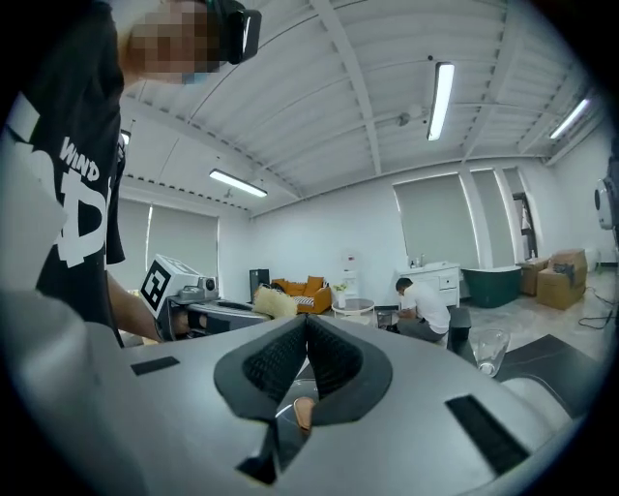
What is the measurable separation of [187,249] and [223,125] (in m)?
2.953

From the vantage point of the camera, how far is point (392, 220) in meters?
2.681

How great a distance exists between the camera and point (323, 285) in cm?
316.6

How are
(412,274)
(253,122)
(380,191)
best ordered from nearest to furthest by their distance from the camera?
(253,122)
(412,274)
(380,191)

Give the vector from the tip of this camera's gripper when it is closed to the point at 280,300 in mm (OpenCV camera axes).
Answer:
(-28, 15, 65)

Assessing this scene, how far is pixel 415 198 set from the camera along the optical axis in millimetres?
2510

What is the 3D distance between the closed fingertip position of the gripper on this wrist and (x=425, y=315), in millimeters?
1718

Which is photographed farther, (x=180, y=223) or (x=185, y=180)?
(x=180, y=223)

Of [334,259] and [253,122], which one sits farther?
[334,259]

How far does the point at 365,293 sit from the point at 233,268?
3.492m

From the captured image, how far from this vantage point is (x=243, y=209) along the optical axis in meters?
4.354

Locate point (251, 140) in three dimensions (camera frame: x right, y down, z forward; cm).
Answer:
(-84.2, -155.7, 182.9)

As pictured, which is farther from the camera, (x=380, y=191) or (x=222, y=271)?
(x=222, y=271)

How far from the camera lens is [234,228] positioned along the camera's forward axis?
4127mm

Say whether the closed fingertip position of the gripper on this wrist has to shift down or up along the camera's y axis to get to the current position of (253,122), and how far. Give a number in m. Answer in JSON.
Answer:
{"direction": "up", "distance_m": 1.664}

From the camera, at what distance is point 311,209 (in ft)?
11.617

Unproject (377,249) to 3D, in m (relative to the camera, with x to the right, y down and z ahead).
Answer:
(1.381, 0.076, 2.768)

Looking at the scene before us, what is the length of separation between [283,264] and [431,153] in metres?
4.231

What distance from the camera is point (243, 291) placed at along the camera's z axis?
13.036 ft

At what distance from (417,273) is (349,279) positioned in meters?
1.193

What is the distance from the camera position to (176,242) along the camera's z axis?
2.791 metres

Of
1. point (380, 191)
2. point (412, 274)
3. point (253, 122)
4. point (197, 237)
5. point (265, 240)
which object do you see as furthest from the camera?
point (265, 240)

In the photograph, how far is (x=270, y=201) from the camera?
157.93 inches

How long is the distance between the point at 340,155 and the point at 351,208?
1143mm

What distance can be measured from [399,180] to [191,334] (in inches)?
139.96

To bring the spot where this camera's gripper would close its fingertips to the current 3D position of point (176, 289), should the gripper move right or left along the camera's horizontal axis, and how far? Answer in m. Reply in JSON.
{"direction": "left", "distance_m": 0.150}

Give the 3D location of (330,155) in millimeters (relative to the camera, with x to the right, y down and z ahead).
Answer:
(386, -1605, 2354)
